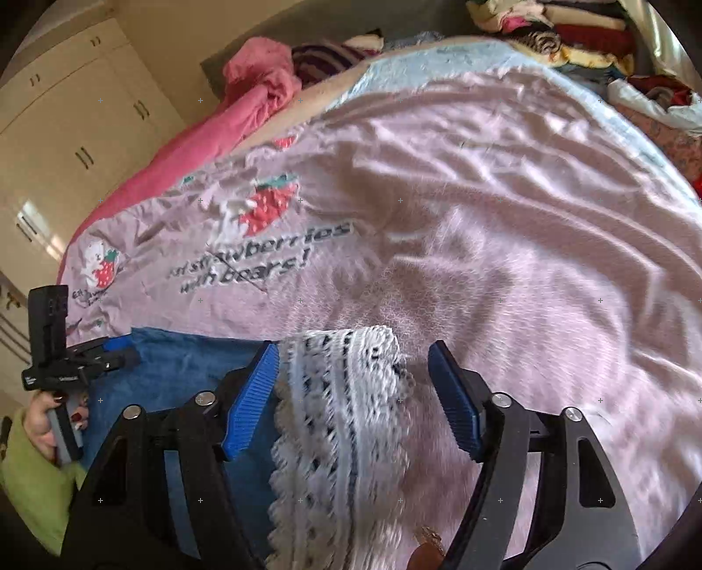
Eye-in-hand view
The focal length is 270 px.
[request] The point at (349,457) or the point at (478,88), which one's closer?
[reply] point at (349,457)
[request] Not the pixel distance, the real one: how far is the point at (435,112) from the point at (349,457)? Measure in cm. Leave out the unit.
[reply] 39.1
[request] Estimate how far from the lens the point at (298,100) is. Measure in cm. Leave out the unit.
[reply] 87.4
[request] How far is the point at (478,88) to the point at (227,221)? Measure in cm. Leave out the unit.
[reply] 41.8
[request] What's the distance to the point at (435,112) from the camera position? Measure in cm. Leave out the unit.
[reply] 30.9
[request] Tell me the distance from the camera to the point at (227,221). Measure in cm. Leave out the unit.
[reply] 33.1
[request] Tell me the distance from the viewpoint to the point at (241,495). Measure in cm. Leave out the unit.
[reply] 11.0
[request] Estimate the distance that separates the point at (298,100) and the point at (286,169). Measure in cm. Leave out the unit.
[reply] 77.0
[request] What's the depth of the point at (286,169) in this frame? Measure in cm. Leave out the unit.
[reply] 34.7
